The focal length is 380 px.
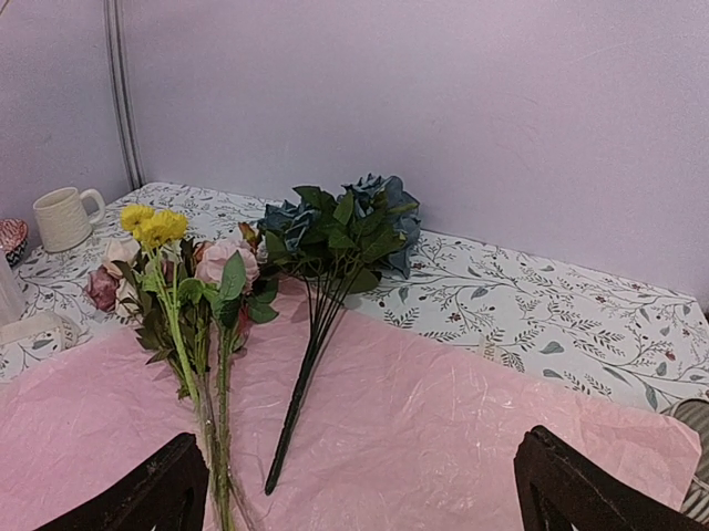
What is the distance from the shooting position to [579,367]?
34.0cm

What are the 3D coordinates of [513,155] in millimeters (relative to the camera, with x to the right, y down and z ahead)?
(213, -147, 467)

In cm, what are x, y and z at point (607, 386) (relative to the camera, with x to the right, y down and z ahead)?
(26.0, 12.7, 31.5)

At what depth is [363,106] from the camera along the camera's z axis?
51.6cm

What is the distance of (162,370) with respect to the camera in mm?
328

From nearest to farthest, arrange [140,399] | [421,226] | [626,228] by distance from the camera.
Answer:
[140,399]
[626,228]
[421,226]

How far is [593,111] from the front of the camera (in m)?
0.391

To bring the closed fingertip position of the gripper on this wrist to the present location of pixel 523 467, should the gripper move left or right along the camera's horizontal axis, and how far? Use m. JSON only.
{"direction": "right", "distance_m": 0.047}

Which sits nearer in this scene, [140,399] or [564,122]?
[140,399]

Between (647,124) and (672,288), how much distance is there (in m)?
0.263

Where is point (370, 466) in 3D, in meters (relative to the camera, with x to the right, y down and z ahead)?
(0.011, 0.153, 0.256)

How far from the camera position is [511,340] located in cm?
37.9

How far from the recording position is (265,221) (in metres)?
0.491

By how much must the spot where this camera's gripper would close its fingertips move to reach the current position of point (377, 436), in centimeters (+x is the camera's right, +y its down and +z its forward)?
(1.5, 8.5, 18.5)

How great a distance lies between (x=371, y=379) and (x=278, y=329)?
120 millimetres

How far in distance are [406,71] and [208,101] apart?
0.368 m

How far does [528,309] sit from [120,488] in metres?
0.447

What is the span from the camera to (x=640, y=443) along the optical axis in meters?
0.188

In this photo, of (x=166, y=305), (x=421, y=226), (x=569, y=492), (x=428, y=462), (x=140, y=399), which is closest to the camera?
(x=569, y=492)

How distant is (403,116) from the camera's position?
0.501m

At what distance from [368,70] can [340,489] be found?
0.501 m

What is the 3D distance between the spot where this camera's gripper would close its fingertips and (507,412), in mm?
214

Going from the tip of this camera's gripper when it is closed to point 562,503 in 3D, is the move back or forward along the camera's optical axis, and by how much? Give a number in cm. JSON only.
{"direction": "back", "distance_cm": 2.4}

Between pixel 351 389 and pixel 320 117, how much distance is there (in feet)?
1.347

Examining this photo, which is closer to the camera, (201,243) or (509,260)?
(201,243)

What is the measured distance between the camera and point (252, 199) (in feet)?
2.213

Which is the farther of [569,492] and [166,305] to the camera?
[166,305]
